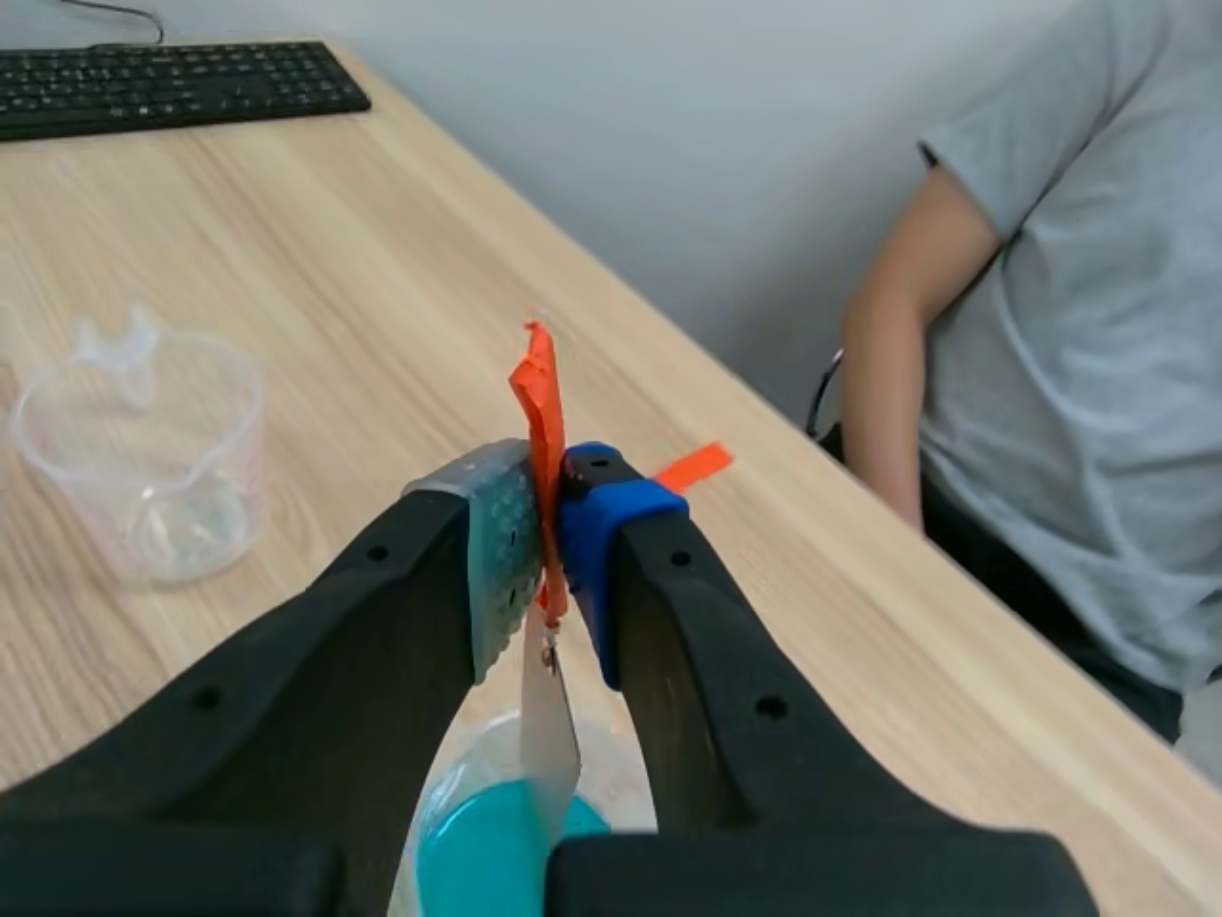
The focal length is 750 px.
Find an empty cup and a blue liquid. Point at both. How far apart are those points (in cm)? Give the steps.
Empty cup: pixel (144, 455), depth ≈ 39.1 cm
Blue liquid: pixel (501, 856), depth ≈ 27.7 cm
Offset in the image plane ≈ 25.6 cm
Depth offset = 39.1 − 27.7 = 11.4 cm
Total distance = √(offset in the image plane² + depth offset²) = √(25.6² + 11.4²) = 28.0 cm
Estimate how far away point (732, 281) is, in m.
0.988
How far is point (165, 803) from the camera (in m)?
0.053
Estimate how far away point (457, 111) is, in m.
0.837
